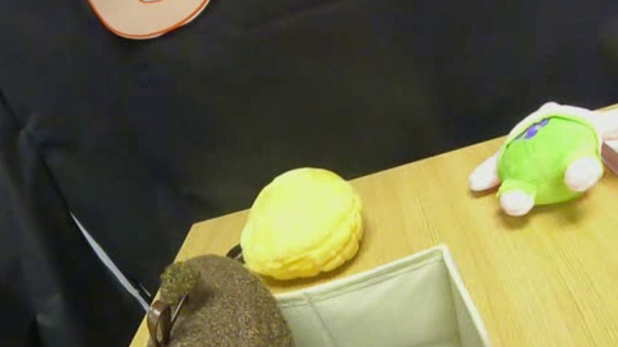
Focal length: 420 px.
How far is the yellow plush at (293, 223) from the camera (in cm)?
51.4
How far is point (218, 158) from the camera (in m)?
0.857
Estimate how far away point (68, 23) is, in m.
0.726
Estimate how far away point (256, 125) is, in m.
0.796
